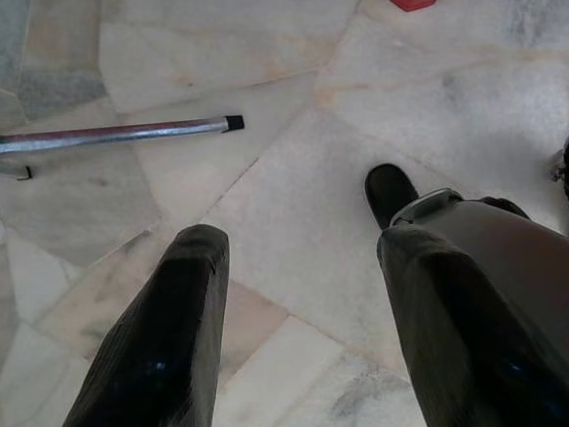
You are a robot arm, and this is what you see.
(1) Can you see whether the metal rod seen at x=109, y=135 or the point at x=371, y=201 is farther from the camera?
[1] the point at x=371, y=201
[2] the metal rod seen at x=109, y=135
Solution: 1
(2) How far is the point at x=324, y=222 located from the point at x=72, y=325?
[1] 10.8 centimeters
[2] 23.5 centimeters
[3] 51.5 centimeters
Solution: 3
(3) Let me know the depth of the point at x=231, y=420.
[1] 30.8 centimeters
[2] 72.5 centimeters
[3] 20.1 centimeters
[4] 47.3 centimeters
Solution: 2
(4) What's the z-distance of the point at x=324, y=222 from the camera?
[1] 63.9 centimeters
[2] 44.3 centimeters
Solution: 1
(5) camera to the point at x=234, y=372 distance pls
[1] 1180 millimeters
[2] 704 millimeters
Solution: 2
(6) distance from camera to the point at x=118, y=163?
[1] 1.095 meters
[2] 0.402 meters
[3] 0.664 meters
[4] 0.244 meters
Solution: 3
